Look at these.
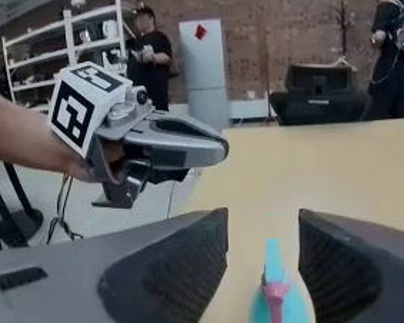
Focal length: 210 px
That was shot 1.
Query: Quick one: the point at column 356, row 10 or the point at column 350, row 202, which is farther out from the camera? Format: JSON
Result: {"value": "point at column 356, row 10"}
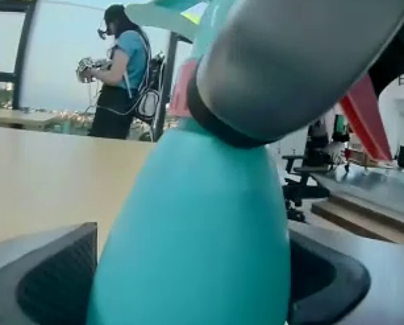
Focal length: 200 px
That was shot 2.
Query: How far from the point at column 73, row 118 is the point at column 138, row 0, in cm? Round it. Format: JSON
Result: {"value_cm": 161}
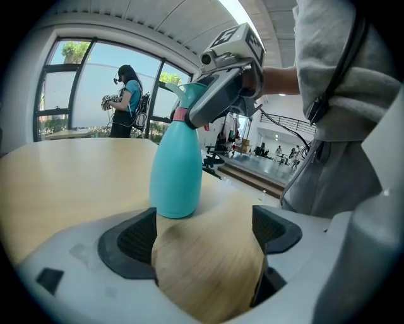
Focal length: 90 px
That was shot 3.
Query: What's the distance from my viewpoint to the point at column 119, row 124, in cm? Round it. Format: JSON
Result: {"value_cm": 82}
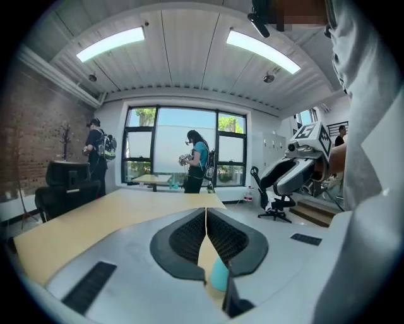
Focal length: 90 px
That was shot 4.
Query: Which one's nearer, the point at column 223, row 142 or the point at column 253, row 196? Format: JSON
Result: {"value": "point at column 253, row 196"}
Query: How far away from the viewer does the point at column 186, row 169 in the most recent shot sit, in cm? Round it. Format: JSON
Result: {"value_cm": 245}
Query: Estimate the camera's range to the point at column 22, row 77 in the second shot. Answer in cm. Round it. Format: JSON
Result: {"value_cm": 152}
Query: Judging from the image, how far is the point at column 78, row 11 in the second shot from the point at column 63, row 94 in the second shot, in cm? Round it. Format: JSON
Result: {"value_cm": 98}
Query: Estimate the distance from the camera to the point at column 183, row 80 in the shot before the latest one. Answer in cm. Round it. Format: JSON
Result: {"value_cm": 207}
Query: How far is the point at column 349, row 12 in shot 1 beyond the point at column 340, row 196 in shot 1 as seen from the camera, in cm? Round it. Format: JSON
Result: {"value_cm": 154}
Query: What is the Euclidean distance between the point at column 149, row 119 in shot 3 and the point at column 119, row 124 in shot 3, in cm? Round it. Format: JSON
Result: {"value_cm": 123}
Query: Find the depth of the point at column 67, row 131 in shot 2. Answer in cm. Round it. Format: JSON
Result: {"value_cm": 194}
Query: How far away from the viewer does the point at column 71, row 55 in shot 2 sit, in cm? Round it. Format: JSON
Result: {"value_cm": 169}
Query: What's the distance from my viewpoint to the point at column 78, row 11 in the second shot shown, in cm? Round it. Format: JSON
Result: {"value_cm": 154}
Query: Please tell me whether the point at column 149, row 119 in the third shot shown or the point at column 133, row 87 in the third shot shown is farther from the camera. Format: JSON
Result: {"value": "point at column 149, row 119 in the third shot shown"}
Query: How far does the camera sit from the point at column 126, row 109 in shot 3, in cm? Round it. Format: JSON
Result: {"value_cm": 81}
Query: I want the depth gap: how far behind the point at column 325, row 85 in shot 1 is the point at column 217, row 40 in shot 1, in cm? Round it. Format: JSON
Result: {"value_cm": 152}
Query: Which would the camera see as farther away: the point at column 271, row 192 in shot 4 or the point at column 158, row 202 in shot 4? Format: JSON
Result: {"value": "point at column 271, row 192 in shot 4"}
